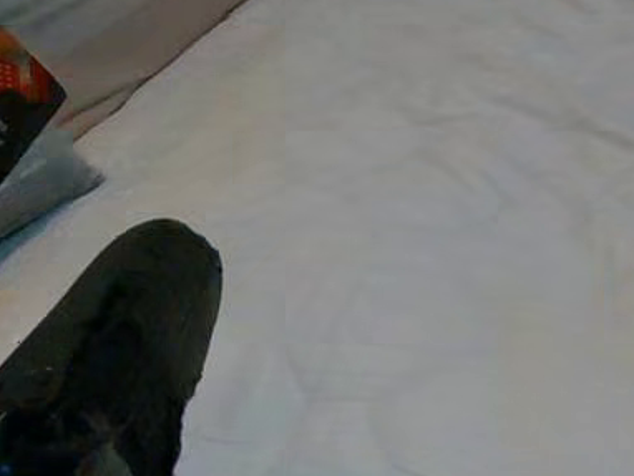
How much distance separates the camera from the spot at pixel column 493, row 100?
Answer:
approx. 53.6 cm
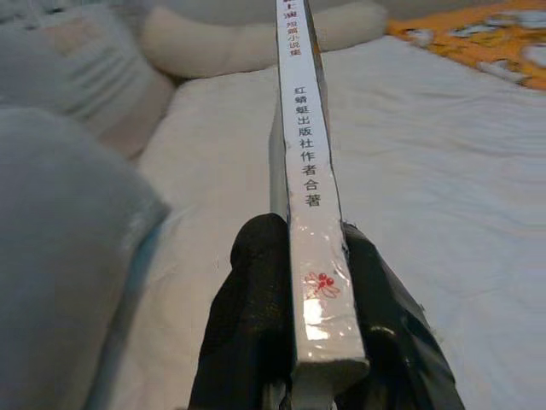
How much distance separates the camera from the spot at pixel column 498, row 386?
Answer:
approx. 26.0 cm
